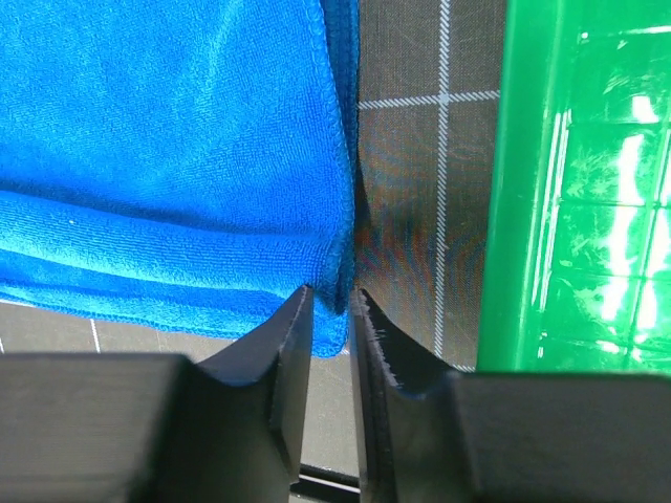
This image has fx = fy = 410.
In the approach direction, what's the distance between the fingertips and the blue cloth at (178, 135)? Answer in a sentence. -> Ignoring sideways offset, the blue cloth at (178, 135) is ahead of the fingertips along the tool axis by 7.5cm.
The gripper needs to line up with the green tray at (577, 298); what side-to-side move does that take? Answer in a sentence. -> The horizontal offset in the image from the tool tip to the green tray at (577, 298) is 8.9cm to the right.
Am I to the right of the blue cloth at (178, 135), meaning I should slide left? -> Yes.
